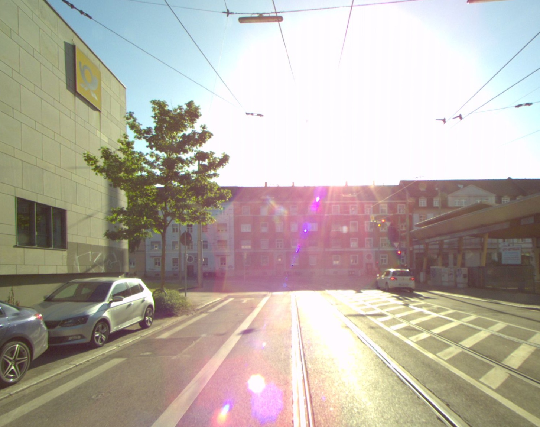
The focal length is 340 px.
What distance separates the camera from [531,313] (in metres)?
11.5

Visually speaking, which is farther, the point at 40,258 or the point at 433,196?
the point at 433,196

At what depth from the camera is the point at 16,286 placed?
11752 mm

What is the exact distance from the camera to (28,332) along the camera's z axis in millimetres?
5178

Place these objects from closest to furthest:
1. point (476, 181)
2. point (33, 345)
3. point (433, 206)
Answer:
1. point (33, 345)
2. point (433, 206)
3. point (476, 181)

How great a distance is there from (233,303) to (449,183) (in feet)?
234

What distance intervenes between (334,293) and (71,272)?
45.7 ft

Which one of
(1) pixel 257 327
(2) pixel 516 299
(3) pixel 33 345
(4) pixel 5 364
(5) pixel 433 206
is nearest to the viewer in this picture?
(4) pixel 5 364

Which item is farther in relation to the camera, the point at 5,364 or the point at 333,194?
the point at 333,194

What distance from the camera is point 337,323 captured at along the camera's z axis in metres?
9.52

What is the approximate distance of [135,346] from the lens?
7.86 metres

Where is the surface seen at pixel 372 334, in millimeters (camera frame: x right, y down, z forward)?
(2517, 2928, 7736)

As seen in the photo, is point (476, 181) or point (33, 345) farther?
point (476, 181)

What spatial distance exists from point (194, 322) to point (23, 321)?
244 inches

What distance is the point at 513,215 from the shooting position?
18.5 metres

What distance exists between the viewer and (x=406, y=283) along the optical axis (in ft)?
66.3

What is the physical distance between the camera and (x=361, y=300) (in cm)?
1586

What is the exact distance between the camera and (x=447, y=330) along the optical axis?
7.95 metres

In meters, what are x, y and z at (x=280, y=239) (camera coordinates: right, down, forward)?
(2.45, 5.35, 68.44)

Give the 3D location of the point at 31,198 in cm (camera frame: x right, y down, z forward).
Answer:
(-839, -42, 1277)

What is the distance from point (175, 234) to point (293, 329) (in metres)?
64.1

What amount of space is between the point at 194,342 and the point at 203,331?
1523 millimetres

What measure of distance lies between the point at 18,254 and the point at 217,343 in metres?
8.54
